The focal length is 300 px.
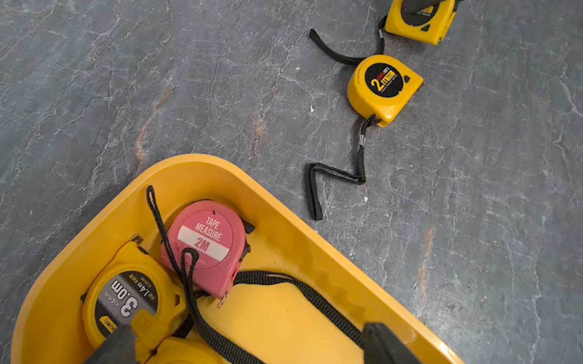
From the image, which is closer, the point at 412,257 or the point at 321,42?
the point at 412,257

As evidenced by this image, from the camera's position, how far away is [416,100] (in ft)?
1.035

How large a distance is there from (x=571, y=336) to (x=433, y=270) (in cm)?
9.9

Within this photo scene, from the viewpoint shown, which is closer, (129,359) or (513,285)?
(129,359)

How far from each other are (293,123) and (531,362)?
9.48 inches

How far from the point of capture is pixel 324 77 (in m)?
0.310

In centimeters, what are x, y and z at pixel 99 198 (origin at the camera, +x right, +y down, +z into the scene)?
(-16.3, 1.3, 23.5)

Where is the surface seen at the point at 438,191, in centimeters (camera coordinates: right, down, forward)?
(12.2, 0.7, 28.3)

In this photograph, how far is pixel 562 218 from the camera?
29.1 centimetres

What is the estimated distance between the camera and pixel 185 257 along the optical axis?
8.06 inches

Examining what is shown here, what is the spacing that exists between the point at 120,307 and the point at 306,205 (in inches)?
6.11

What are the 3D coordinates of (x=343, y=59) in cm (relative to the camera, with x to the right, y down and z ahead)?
(5.1, -11.7, 31.6)

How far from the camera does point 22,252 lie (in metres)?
0.212

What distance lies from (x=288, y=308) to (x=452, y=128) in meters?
0.219

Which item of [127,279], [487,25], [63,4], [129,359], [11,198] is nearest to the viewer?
[129,359]

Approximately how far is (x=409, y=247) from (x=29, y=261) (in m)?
0.302

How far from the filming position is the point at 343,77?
12.33 inches

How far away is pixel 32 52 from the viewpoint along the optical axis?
274mm

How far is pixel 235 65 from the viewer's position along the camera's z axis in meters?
0.301

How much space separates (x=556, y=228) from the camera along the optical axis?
0.286 m

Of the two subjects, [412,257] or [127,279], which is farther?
[412,257]

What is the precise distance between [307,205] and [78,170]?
0.202 meters

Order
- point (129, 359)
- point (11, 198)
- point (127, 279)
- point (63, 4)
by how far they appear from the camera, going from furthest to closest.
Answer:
point (63, 4), point (11, 198), point (127, 279), point (129, 359)
